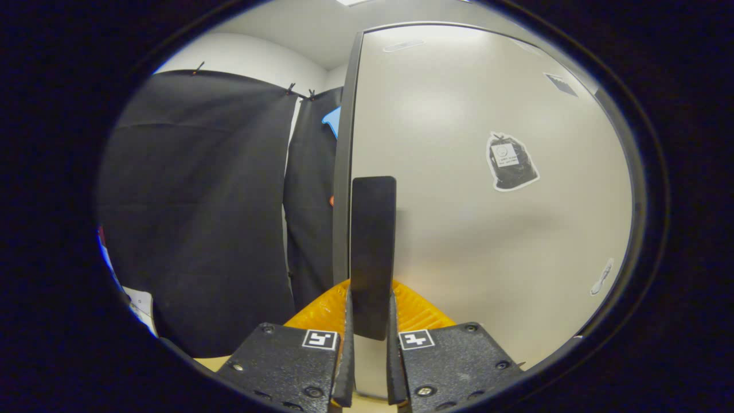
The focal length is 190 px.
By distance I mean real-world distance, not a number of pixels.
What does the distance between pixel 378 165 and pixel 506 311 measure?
0.189 m

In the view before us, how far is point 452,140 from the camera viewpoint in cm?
12.9

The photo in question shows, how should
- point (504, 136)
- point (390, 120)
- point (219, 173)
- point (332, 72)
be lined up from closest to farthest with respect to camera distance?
1. point (504, 136)
2. point (390, 120)
3. point (219, 173)
4. point (332, 72)

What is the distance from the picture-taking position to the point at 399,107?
14.8 centimetres

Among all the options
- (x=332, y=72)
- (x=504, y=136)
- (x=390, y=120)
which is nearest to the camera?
(x=504, y=136)

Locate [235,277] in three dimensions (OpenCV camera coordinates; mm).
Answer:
(-375, 216, 389)

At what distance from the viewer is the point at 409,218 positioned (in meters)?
0.145

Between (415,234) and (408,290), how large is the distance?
0.167 ft

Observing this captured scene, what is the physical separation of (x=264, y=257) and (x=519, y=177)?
0.568m

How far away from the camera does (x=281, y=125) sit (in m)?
0.447

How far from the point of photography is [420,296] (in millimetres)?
105

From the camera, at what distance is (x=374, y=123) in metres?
0.159

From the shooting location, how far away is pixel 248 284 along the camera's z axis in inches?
16.19

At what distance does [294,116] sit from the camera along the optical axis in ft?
1.594

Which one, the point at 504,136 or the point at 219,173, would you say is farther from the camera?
the point at 219,173

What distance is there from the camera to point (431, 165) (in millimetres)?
137

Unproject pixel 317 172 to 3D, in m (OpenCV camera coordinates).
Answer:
(-0.136, -0.116, 0.469)

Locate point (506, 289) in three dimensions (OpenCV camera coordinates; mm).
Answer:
(114, 73, 106)

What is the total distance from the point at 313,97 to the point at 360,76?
0.383 m

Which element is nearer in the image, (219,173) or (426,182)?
(426,182)

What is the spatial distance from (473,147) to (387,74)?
137 millimetres

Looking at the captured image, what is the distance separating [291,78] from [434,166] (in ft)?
4.486
